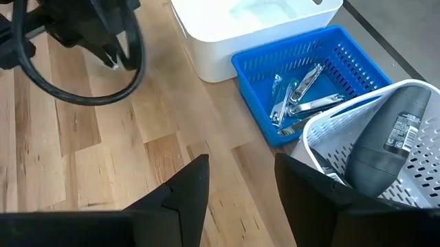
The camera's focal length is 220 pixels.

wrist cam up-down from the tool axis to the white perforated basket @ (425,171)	down 2.9 in
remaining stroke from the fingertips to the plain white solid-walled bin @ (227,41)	6.0 in
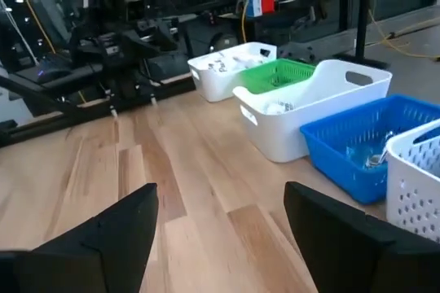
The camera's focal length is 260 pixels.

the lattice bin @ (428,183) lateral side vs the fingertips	right
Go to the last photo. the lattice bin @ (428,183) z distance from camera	7.4 in
